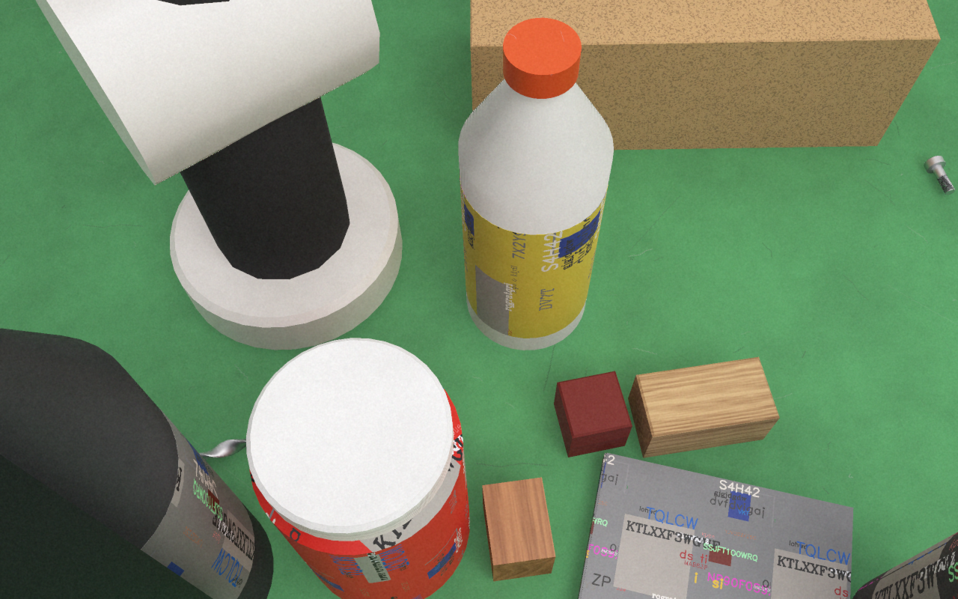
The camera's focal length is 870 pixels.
Camera-wise, pixel (559, 76) or the bolt at (939, 173), which is closer? Pixel (559, 76) sits closer.
What depth would a depth sensor at the camera report for the block at (592, 414)? 43.7 cm from the camera.
Given 53 cm, is the bottle at (533, 191) nearer the camera than that? Yes
